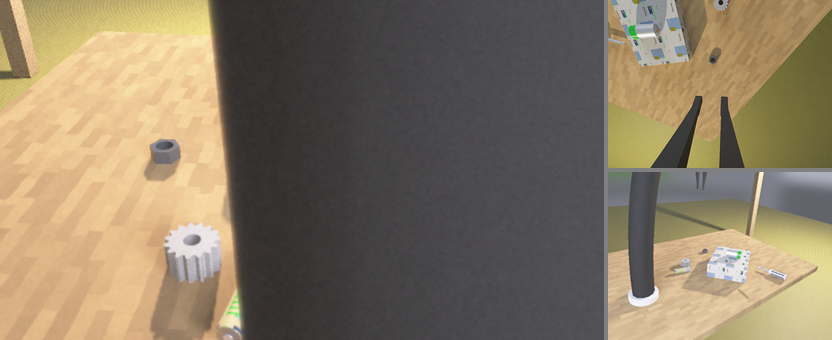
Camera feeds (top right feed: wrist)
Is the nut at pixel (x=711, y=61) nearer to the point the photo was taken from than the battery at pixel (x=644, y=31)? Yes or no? no
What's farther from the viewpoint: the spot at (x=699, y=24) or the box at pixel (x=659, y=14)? My answer is the spot at (x=699, y=24).
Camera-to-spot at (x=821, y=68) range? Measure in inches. 47.1 inches or so.
